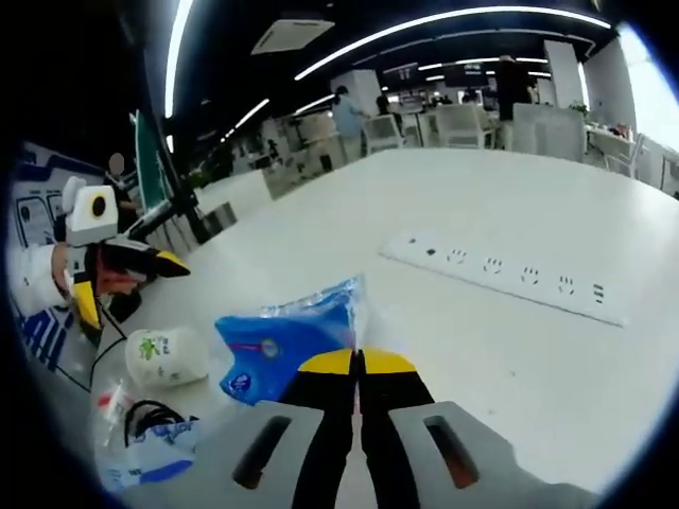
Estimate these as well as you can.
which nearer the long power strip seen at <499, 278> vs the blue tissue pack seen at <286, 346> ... The blue tissue pack
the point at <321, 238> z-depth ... 34.1 centimetres
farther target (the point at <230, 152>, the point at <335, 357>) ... The point at <230, 152>
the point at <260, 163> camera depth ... 443.5 centimetres
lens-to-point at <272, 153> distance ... 449.9 centimetres
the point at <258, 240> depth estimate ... 40.6 centimetres
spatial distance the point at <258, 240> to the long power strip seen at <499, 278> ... 39.3 centimetres
